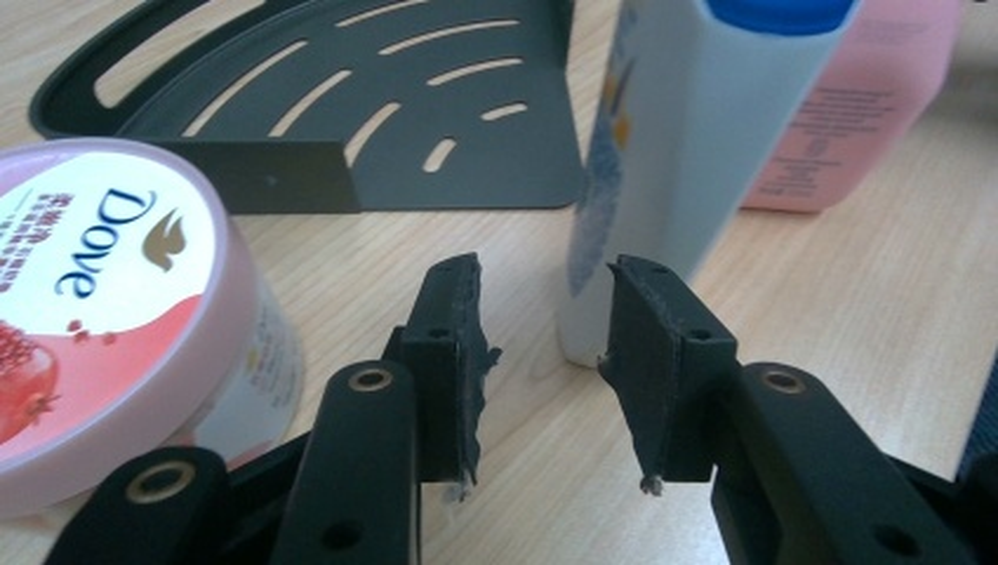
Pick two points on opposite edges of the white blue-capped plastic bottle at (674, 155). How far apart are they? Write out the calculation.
Physical size ≈ 3.7 cm
Opposite edges: (597, 108), (742, 197)
Size in the image = √((742 − 597)² + (197 − 108)²) = 170 px
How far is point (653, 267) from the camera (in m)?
0.097
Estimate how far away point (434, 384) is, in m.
0.078
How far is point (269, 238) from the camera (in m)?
0.213
